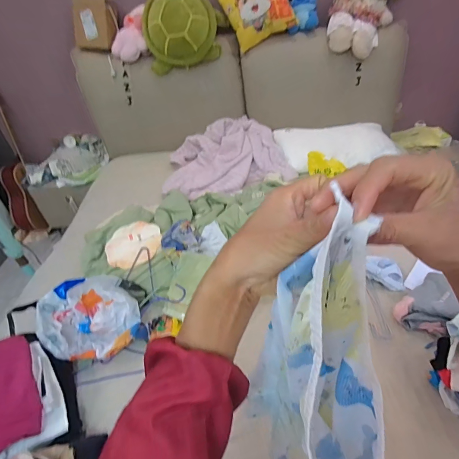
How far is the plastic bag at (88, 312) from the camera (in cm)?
89.9
